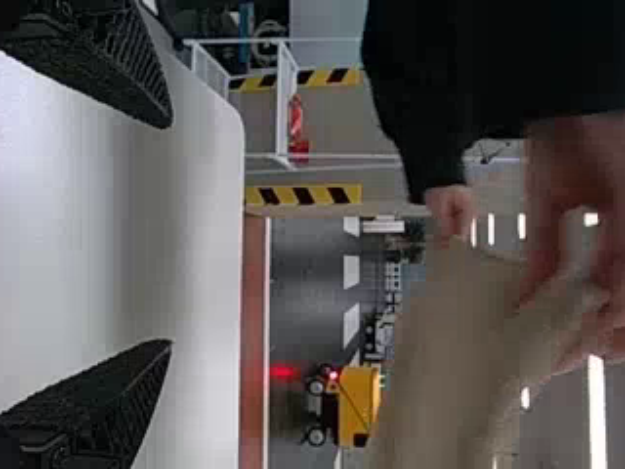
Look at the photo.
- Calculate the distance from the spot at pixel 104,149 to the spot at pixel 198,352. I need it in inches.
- 10 in
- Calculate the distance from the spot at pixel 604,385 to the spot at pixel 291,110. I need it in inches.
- 137 in
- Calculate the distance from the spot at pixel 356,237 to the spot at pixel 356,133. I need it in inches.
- 248 in
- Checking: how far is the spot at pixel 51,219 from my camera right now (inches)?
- 12 in
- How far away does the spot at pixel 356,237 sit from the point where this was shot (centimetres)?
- 843 cm
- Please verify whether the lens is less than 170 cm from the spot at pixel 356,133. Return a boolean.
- False
